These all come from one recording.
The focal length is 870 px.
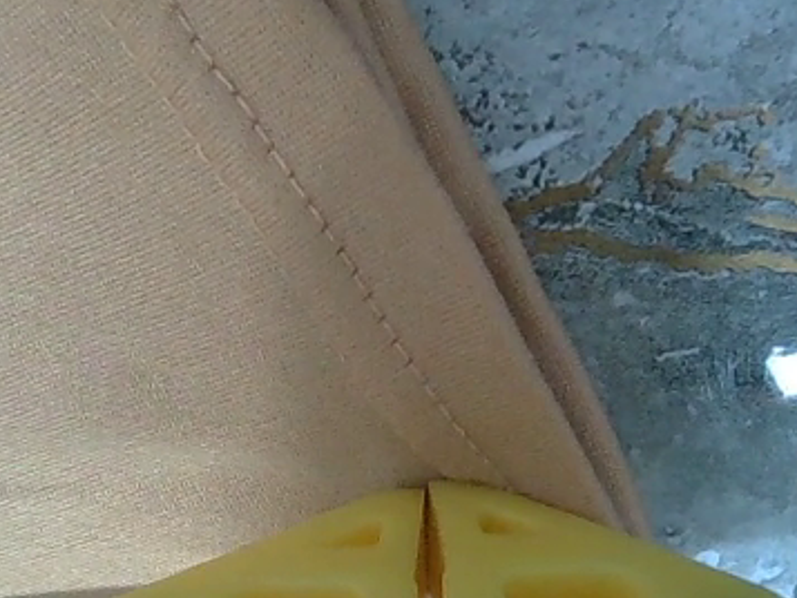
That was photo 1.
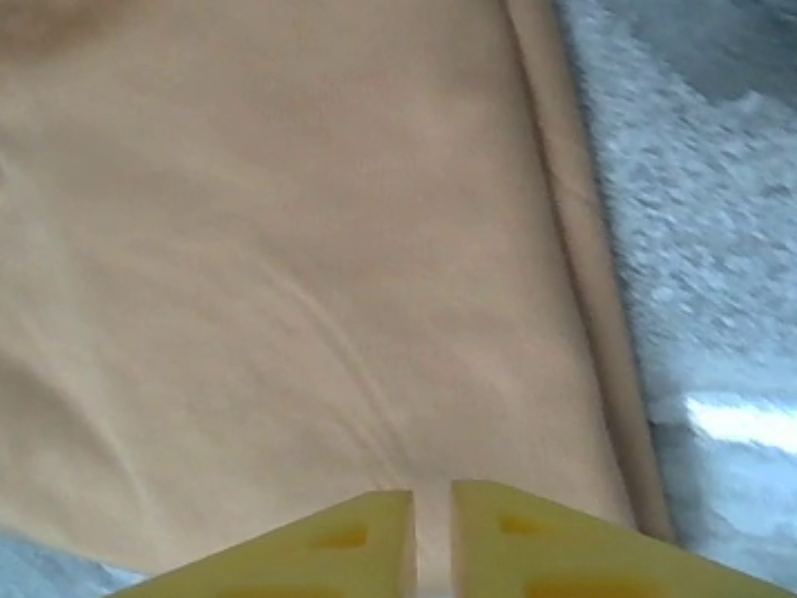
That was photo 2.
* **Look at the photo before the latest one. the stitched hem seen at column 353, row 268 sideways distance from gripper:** left 0.7 centimetres
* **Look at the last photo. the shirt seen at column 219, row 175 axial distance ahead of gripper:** 7.7 centimetres
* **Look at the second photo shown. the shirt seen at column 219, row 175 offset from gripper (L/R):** left 3.8 centimetres
